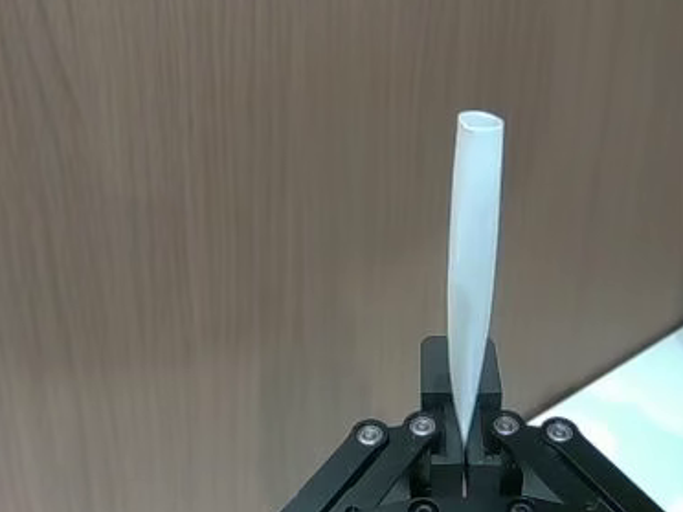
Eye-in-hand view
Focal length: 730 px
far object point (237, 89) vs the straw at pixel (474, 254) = Point (237, 89)
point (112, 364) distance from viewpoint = 0.35 meters
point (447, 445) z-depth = 0.16 meters
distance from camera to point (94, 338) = 0.34 meters
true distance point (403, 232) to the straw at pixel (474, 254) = 0.28 meters
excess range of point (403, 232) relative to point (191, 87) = 0.11 meters
